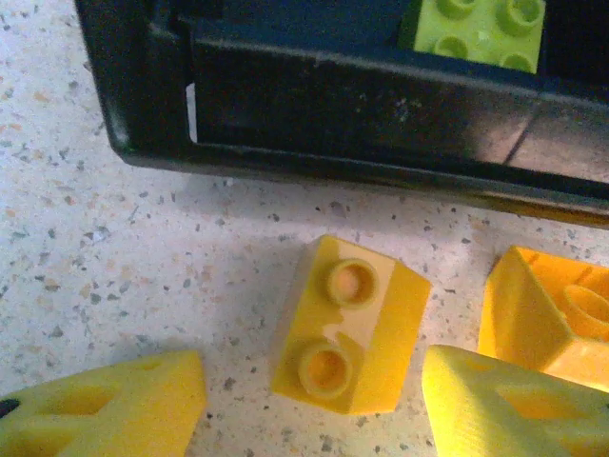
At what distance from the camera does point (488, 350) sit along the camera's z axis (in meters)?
0.099

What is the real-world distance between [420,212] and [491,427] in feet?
0.193

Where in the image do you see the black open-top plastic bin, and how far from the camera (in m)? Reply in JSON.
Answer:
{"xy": [362, 114], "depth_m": 0.065}

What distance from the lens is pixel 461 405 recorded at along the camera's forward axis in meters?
0.071

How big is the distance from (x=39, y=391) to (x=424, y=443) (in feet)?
0.297

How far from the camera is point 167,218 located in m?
0.097

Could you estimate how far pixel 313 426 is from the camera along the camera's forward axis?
95mm

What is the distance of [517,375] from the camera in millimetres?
72

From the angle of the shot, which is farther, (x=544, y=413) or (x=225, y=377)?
(x=225, y=377)

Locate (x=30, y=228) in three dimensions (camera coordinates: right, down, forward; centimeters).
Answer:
(-6.9, 0.0, 9.3)

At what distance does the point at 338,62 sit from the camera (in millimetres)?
60

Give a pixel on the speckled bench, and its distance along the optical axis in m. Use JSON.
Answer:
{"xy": [114, 267], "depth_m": 0.094}

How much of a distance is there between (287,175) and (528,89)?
4.5 centimetres

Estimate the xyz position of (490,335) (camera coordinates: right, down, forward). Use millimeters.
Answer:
(51, 29, 100)

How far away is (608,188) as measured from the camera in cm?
7.4

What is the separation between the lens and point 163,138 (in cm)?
6.6

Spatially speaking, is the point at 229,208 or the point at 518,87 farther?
the point at 229,208

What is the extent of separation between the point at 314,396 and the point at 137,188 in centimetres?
6.8

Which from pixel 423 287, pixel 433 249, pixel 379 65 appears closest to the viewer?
pixel 379 65
